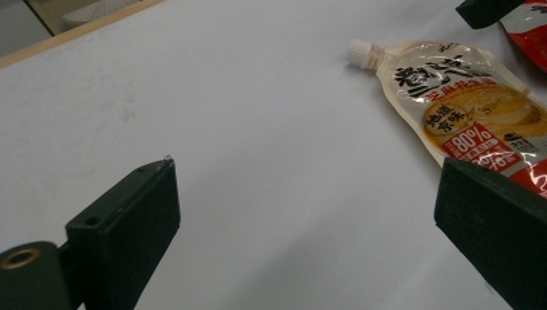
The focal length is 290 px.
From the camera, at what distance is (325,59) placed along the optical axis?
0.249 metres

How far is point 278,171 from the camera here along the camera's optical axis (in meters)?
0.185

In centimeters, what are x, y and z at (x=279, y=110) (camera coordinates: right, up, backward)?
(0.5, 3.3, -21.8)

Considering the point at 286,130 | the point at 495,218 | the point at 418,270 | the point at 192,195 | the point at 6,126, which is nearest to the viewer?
the point at 495,218

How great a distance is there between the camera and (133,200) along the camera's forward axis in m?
0.070

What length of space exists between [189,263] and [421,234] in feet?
0.402

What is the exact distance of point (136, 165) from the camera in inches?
8.03

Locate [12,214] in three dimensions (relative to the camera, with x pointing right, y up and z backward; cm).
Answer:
(-17.3, -3.9, -19.3)

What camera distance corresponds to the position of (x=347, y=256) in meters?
0.147

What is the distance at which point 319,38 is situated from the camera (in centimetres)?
27.1

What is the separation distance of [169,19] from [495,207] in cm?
36.2

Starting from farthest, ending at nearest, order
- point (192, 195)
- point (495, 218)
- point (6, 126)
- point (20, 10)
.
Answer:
point (20, 10) > point (6, 126) > point (192, 195) > point (495, 218)

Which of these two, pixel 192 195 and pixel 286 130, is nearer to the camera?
pixel 192 195

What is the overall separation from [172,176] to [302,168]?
0.107 meters

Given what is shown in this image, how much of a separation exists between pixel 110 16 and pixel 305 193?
15.97 inches

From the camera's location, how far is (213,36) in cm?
29.9

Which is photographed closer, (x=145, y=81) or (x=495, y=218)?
(x=495, y=218)

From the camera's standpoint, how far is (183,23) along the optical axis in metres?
0.325

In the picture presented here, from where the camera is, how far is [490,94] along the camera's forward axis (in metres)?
0.176

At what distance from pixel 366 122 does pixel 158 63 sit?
0.671ft

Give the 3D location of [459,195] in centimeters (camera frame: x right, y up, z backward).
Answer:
(5.3, -1.1, -8.2)

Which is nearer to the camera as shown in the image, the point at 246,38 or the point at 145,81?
the point at 145,81

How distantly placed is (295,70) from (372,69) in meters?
0.062
